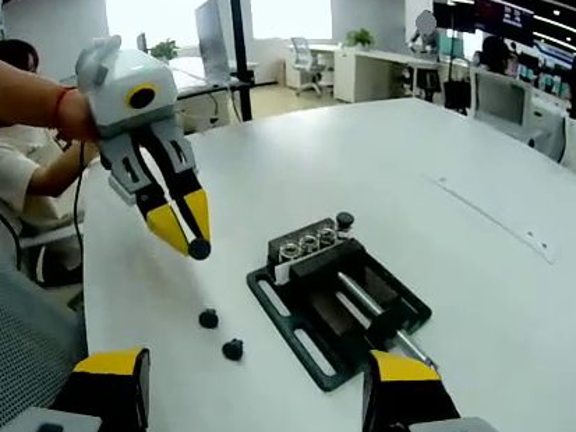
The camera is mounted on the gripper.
Query: Does the point at <88, 328> or the point at <334, 204> sit farther from the camera?
Result: the point at <334, 204>
Query: Tell me how far into the scene the point at <297, 312> sits, measured from the camera. [cm]
Result: 27.3 centimetres
Query: Find the distance between the point at <297, 312> and the point at <186, 307>. [cm]
Result: 11.4 centimetres
Query: In this picture, how far from the camera is the point at <186, 307> (cm)?
Result: 28.1 centimetres
Query: Does the gap between the lens and the point at <239, 329> exceed 60 centimetres?
Result: no
Query: Which of the point at <467, 191> or the point at <356, 144> is the shorter distance from the camera?
Result: the point at <467, 191>
